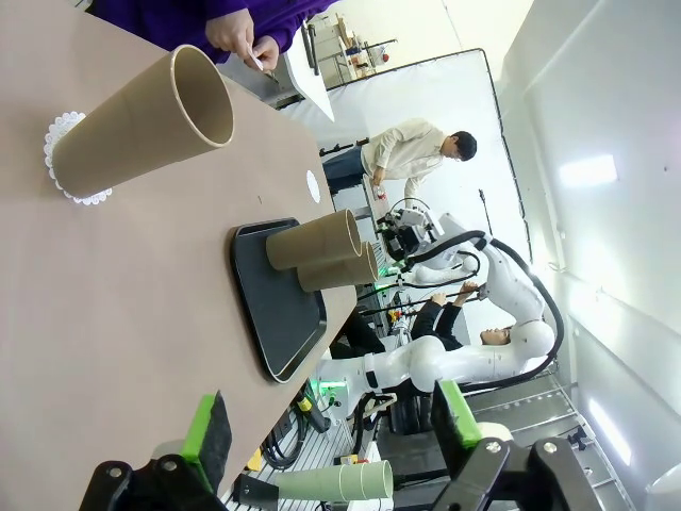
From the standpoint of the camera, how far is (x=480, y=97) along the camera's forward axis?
3184mm

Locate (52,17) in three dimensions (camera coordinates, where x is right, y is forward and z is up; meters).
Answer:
(-0.288, 0.258, 0.252)

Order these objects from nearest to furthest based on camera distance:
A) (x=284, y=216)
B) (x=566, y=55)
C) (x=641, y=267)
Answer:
(x=284, y=216) < (x=641, y=267) < (x=566, y=55)

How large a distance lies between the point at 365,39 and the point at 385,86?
968 mm

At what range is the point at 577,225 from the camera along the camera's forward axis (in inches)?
119.68

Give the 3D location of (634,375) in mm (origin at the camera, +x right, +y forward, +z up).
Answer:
(2334, 2258, -865)

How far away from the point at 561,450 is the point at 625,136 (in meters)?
3.00

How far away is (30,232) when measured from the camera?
237 millimetres

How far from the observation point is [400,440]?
345.8 centimetres

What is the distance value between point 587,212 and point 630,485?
7.783ft

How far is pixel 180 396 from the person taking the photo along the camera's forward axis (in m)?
0.37

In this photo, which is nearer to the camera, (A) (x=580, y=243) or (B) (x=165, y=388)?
(B) (x=165, y=388)

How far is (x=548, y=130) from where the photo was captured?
10.684 ft

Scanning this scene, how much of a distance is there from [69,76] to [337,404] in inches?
40.39

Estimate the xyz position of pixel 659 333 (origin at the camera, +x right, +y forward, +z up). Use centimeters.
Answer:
(224.1, 194.9, -48.2)

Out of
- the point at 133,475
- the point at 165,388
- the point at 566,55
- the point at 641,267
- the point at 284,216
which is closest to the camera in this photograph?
the point at 133,475

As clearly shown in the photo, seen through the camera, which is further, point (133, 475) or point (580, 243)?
point (580, 243)

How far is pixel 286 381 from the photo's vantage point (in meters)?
0.61

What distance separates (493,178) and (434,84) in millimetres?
1022

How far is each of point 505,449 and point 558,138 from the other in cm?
388.0

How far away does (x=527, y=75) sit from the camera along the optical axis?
341.9cm

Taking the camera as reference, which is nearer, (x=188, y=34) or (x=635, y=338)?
(x=188, y=34)

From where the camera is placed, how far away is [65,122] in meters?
0.28
